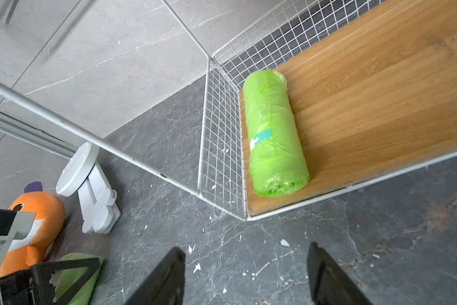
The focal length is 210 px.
| length of the light green soft plastic roll seen at (278, 167) | 0.134 metres |
| grip width for the light green soft plastic roll seen at (278, 167) | 0.047 metres |
| the light green soft plastic roll seen at (278, 167) depth | 0.178 metres |
| the wooden board seen at (437, 75)–the light green soft plastic roll seen at (278, 167) distance | 0.158 metres |
